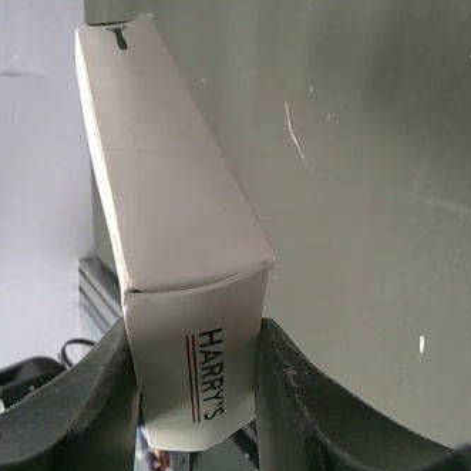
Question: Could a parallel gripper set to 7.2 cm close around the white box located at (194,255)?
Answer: yes

